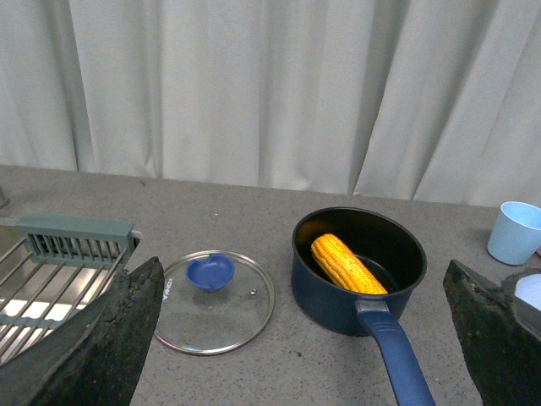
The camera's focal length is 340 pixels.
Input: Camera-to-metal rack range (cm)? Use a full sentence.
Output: Relative to the camera, the metal rack sits at a depth of 57.9 cm.
